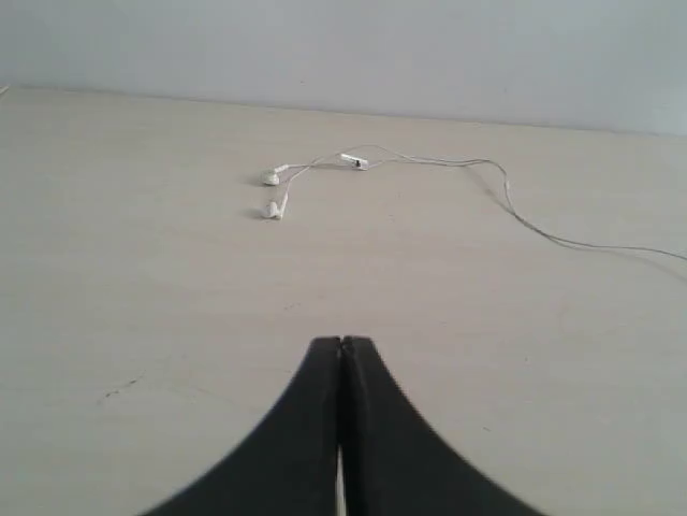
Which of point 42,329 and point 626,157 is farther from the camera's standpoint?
point 626,157

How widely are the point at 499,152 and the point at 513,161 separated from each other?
0.080 feet

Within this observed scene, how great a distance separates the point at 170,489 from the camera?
27.0 centimetres

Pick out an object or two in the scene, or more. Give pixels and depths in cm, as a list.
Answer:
- earbuds (271, 211): 47.2 cm

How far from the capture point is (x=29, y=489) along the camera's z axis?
26.5cm

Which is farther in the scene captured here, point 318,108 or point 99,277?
point 318,108

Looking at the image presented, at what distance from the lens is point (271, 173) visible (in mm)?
524

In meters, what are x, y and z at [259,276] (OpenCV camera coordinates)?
(-0.063, 0.033, 0.403)

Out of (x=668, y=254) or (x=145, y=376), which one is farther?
(x=668, y=254)

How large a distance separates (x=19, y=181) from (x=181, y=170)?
14.0 cm

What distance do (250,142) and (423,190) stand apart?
7.80 inches

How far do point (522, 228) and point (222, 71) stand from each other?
0.38 m

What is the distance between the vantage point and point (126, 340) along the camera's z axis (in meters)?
0.34

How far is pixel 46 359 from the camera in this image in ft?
1.08

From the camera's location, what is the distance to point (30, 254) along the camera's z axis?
0.41 m

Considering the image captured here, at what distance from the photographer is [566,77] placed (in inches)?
25.16

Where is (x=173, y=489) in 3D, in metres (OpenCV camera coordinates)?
(-0.085, 0.129, 0.270)

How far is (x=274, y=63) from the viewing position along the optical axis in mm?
615
